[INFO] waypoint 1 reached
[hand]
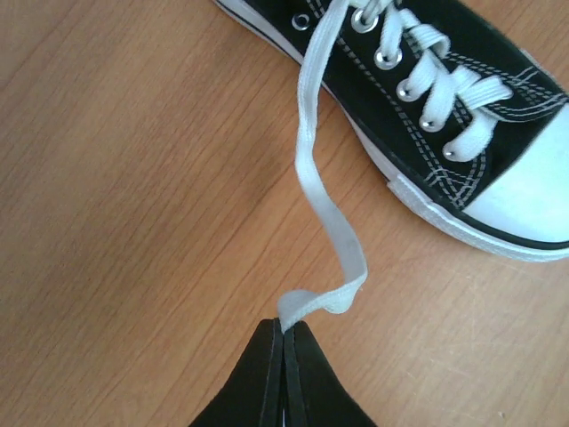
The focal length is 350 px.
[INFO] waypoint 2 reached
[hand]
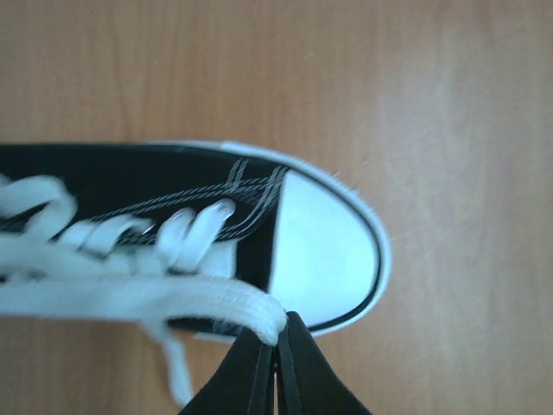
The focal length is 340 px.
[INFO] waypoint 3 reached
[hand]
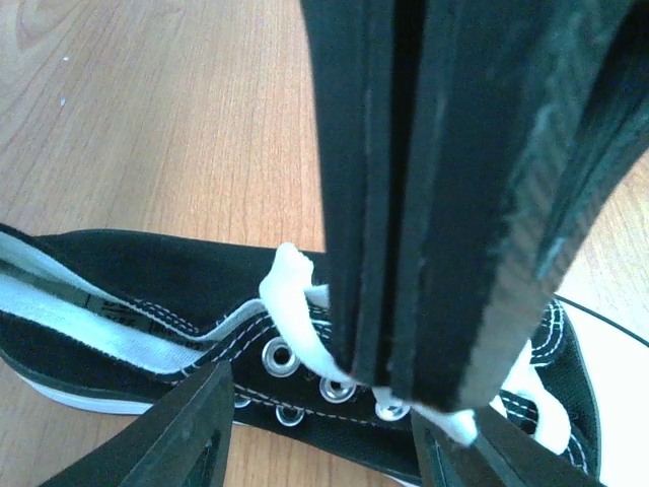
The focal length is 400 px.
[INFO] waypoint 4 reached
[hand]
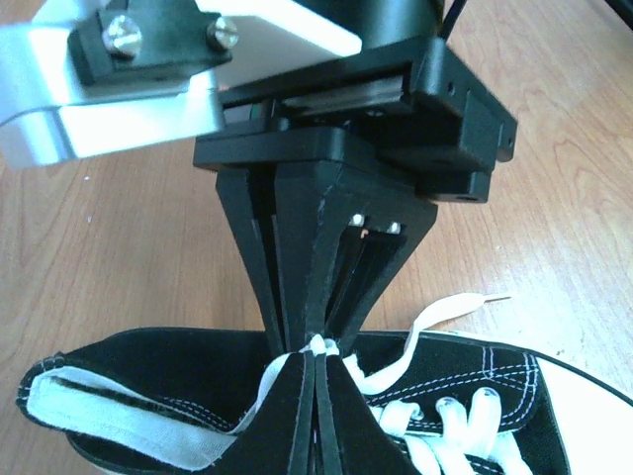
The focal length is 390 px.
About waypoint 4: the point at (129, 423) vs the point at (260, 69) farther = the point at (129, 423)
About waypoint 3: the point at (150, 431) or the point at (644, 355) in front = the point at (150, 431)
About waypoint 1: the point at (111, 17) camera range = 19.7 cm
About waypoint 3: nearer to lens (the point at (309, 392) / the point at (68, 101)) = the point at (309, 392)
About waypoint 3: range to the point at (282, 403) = 10.4 cm
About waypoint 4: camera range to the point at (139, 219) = 24.7 cm
